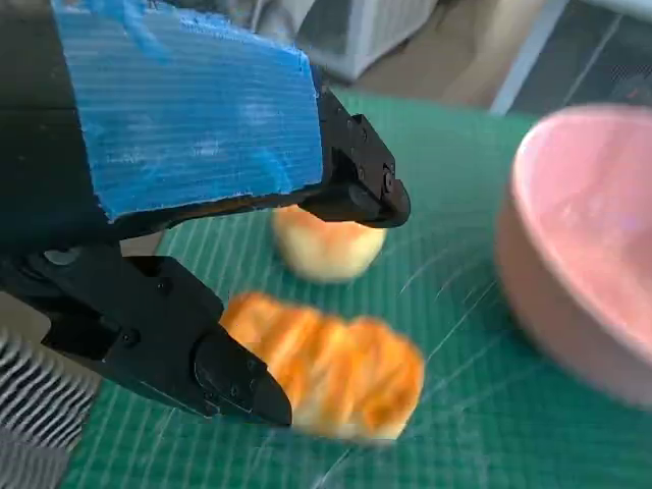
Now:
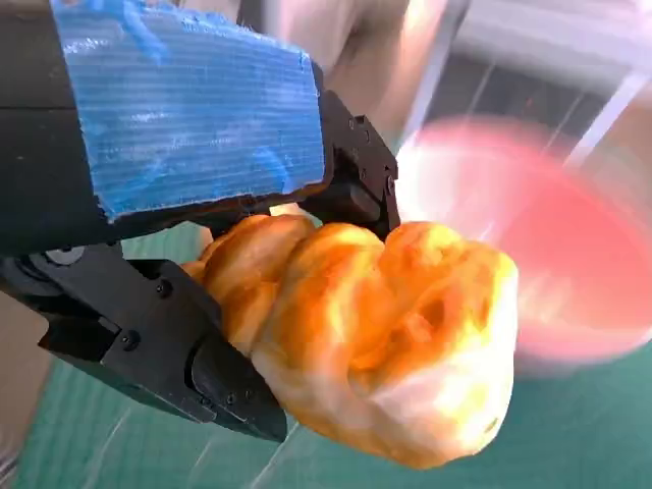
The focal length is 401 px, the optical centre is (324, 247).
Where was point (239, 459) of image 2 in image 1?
[325, 438]
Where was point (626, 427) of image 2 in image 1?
out of view
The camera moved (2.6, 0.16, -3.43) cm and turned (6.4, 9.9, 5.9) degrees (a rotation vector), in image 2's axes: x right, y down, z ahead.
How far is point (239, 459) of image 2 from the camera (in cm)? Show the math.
In image 1: (325, 438)
Lens distortion: small
With the camera's turn undone = (325, 438) rotated by (-6.4, -9.9, -5.9) degrees = (277, 501)
Parallax in y = 501 − 459 = 42 px
Pixels from centre = 501 − 247 = 254 px
Depth = (focal length × move down − pixels from centre × move ahead) ÷ parallax = (401 × 0.16 − 254 × (-3.43)) ÷ 42 = (64.16 − (-871.22)) ÷ 42 = 935.38 ÷ 42 = 22.3 cm
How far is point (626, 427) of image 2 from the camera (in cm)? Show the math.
In image 1: out of view, so can't triangulate
Depth by eye ≈ 28.5 cm
